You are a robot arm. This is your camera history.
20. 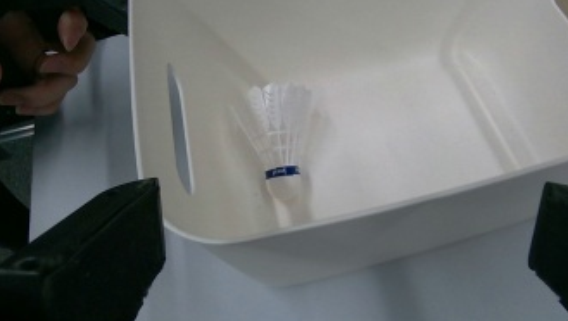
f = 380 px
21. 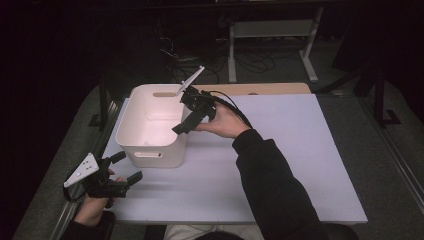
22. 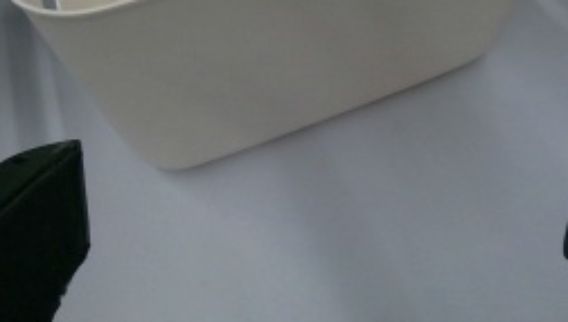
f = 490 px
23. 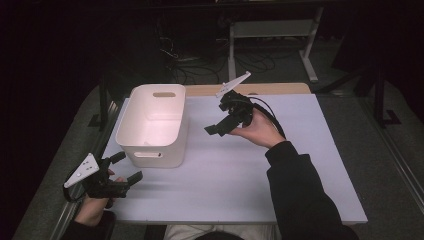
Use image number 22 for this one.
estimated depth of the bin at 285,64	231 mm
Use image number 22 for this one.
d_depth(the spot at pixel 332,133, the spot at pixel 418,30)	56 mm
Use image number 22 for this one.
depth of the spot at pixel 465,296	258 mm
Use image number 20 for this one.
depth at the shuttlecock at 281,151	295 mm
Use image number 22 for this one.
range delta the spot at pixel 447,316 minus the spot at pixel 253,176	-41 mm
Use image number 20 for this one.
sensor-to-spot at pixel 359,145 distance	304 mm
